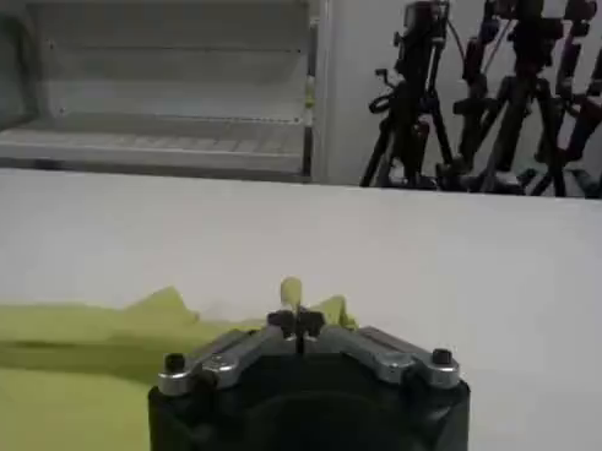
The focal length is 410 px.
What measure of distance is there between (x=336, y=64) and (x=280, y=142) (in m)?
0.390

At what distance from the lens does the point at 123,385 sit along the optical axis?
24.8cm

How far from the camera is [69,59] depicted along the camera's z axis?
1257 mm

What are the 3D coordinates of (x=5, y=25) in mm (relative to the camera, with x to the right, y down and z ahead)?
(-873, -591, 1164)

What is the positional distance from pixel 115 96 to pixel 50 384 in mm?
1247

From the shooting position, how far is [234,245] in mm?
420

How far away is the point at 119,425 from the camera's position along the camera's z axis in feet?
0.726

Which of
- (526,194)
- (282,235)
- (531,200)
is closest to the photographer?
(282,235)

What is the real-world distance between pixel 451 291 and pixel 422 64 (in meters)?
0.761

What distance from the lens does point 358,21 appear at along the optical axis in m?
1.267

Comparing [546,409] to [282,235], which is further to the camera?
[282,235]

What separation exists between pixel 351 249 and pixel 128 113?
1.153 meters

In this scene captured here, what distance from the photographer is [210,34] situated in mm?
1196

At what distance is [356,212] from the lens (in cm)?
50.7

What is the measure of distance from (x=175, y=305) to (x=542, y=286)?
0.319 metres

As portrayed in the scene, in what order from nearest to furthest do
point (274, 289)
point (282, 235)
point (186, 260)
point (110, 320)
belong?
1. point (110, 320)
2. point (274, 289)
3. point (186, 260)
4. point (282, 235)

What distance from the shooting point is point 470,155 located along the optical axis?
3.368 feet

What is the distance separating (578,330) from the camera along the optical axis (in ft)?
1.030

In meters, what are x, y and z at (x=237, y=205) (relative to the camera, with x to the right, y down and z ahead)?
(-0.082, -0.026, 0.517)

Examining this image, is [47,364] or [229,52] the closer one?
[47,364]

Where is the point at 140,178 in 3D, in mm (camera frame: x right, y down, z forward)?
(-240, -70, 598)

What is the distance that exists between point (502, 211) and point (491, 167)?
57.5 cm
